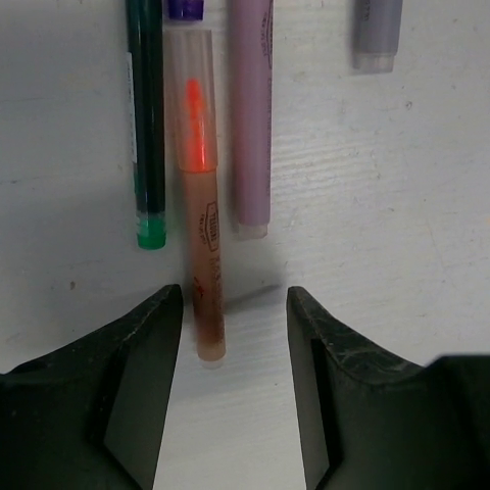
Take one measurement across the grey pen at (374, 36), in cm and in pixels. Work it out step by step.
Actual size ≈ 1.4 cm
Edges: (351, 35), (398, 38)
Apparent size = √((398 − 351)² + (38 − 35)²) = 47 px
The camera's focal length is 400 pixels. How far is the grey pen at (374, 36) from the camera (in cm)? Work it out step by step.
Depth = focal length × actual size ÷ apparent size = 400 × 1.4 ÷ 47 = 11.9 cm
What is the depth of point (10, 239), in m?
0.127
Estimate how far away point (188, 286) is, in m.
0.149
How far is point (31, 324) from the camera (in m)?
0.142
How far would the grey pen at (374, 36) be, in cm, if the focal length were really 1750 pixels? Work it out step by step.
Depth = focal length × actual size ÷ apparent size = 1750 × 1.4 ÷ 47 = 52.1 cm
